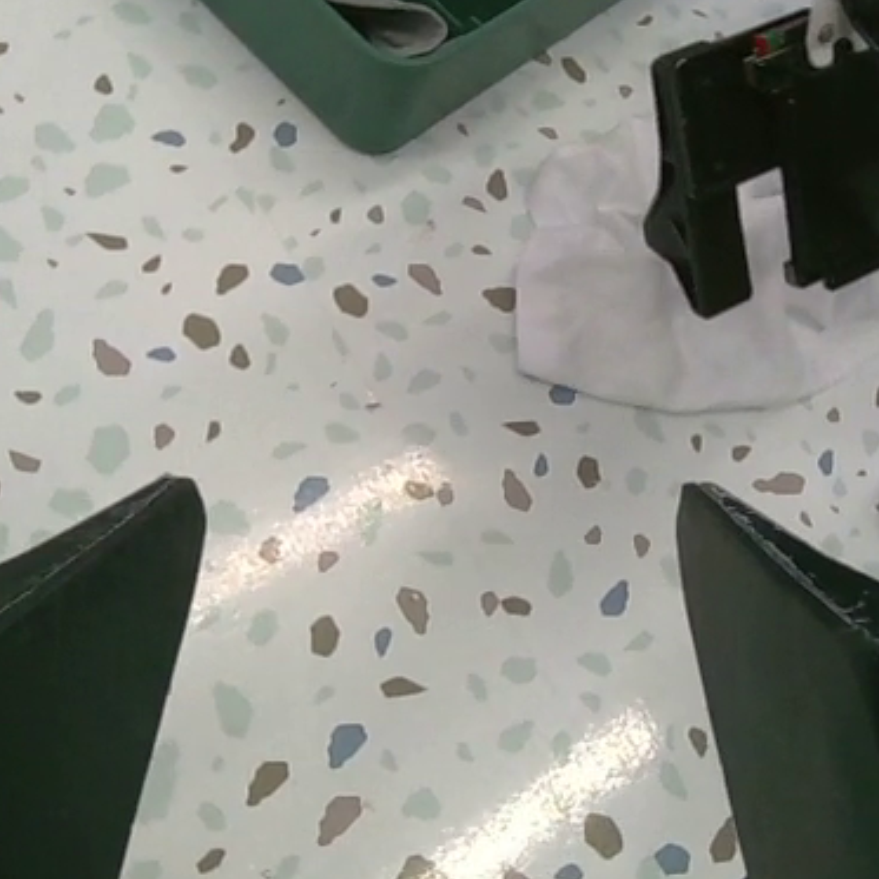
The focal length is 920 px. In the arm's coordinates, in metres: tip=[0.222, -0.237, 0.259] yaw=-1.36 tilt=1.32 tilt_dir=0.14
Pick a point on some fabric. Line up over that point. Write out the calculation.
Fabric: pixel (397, 27)
Going straight down, the gripper lands at: (290, 689)
Gap right in the picture ~ 0.018 m
Gap up in the picture ~ 0.303 m
Picture right, in the arm's axes = (cos(yaw), sin(yaw)) = (cos(-1.36), sin(-1.36)) = (0.209, -0.978)
Picture up, in the arm's axes = (-sin(yaw), cos(yaw)) = (0.978, 0.209)
Move = gap right * picture right + gap up * picture up = 0.018 * (0.209, -0.978) + 0.303 * (0.978, 0.209) = (0.300, 0.046) m
Target = tip + move = (0.222, -0.237) + (0.300, 0.046) = (0.522, -0.191) m
Distance to move = sqrt(0.300**2 + 0.046**2) = 0.304 m
Lined up to begin with (within 0.02 m)? 0.304 >= 0.02, so no
